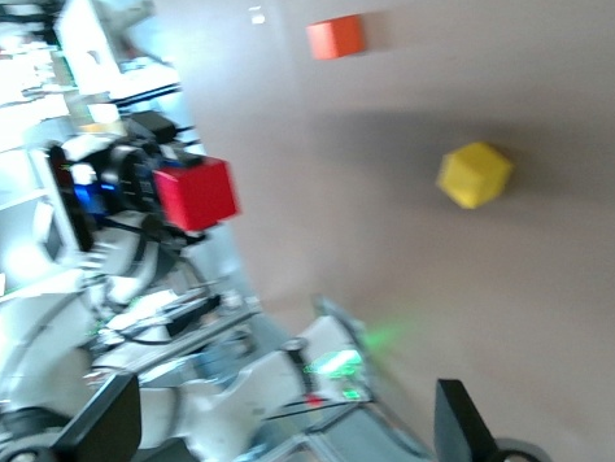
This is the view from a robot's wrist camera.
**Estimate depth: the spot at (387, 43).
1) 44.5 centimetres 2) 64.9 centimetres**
2

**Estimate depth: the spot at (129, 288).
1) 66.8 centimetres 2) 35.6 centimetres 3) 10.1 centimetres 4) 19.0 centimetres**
1

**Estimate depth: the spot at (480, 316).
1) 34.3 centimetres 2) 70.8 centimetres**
2

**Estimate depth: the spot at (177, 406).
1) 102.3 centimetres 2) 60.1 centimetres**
1

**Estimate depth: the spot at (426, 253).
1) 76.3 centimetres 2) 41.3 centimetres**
1

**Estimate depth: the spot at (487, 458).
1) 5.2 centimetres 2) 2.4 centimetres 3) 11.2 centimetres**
3

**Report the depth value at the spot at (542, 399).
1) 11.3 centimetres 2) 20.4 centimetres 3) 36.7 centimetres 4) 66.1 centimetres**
4

